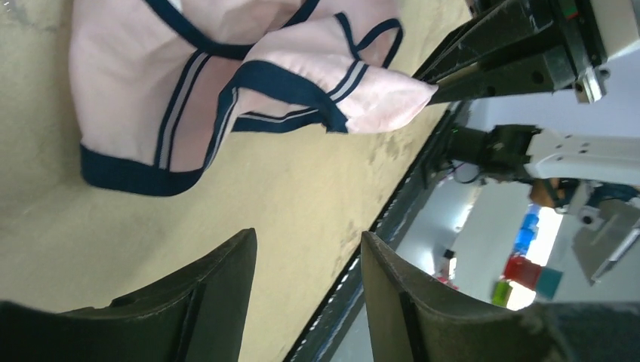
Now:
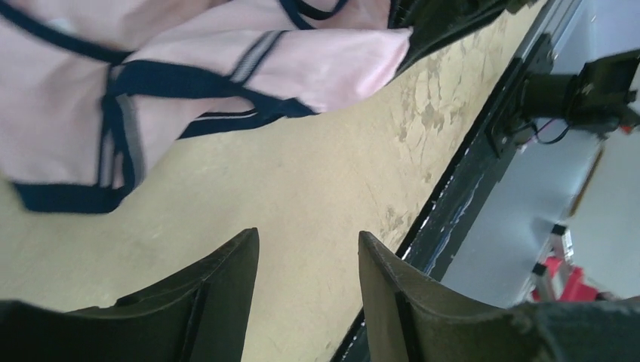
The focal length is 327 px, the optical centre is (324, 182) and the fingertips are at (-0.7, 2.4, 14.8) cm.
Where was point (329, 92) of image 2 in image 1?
[366, 120]
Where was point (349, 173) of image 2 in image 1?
[332, 186]
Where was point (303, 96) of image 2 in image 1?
[350, 119]
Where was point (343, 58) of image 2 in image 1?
[391, 97]
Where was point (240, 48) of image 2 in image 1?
[341, 73]
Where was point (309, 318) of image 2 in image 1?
[274, 321]
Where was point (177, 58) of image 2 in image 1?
[295, 68]
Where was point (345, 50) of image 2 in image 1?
[396, 92]
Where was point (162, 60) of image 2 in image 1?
[284, 67]
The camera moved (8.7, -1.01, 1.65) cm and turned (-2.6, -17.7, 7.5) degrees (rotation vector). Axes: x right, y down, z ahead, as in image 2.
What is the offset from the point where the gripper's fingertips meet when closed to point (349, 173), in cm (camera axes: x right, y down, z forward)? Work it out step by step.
Same point in image 1: (332, 186)
Lens distortion: small
Corrected for the turn = (332, 186) rotated by (2.6, 17.7, -7.5) degrees = (436, 163)
Shift in x = 436 - 349 = 87 px
Pixels from centre = 436 - 324 = 112 px
Depth = (focal length · move right - pixels from centre · move ahead) / shift = (327 · 8.7 - 112 · 1.65) / 87 = (2844.9 - 184.8) / 87 = 2660.1 / 87 = 30.6 cm
Right of the camera = (x - centre x) · depth / focal length = (349 - 324) · 30.6 / 327 = 2.3 cm
Down from the camera = (y - centre y) · depth / focal length = (173 - 182) · 30.6 / 327 = -0.8 cm
From the fingertips = (right, down, depth) - fingertips = (2.3, -0.8, 30.6) - (-0.7, 2.4, 14.8) = (3.0, -3.2, 15.8) cm
Is that point where the fingertips would close? no
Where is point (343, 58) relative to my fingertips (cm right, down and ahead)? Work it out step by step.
Same point in image 1: (391, 97)
Lens distortion: small
Corrected for the turn = (391, 97) rotated by (2.6, 17.7, -7.5) degrees = (494, 53)
Shift in x = 494 - 343 = 151 px
Pixels from centre = 494 - 324 = 170 px
Depth = (focal length · move right - pixels from centre · move ahead) / shift = (327 · 8.7 - 170 · 1.65) / 151 = (2844.9 - 280.5) / 151 = 2564.4 / 151 = 17.0 cm
Right of the camera = (x - centre x) · depth / focal length = (343 - 324) · 17.0 / 327 = 1.0 cm
Down from the camera = (y - centre y) · depth / focal length = (58 - 182) · 17.0 / 327 = -6.4 cm
From the fingertips = (right, down, depth) - fingertips = (1.0, -6.4, 17.0) - (-0.7, 2.4, 14.8) = (1.7, -8.8, 2.2) cm
Is that point where the fingertips would close? no
